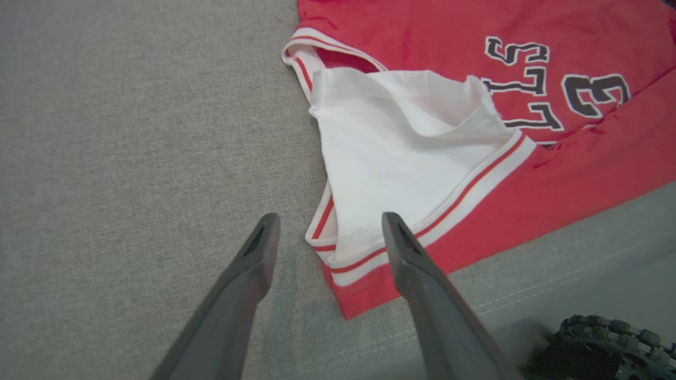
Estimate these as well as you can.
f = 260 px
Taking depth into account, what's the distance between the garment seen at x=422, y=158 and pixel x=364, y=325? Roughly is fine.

0.10 m

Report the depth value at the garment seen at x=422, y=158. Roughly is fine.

0.15 m

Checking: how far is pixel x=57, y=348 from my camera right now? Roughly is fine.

0.12 m

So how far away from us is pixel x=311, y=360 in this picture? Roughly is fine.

0.14 m

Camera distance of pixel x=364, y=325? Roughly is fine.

0.15 m

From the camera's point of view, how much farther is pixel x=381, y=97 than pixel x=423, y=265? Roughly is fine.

0.08 m

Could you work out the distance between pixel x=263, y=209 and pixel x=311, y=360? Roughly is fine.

0.09 m

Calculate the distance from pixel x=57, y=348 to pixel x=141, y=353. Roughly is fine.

0.04 m

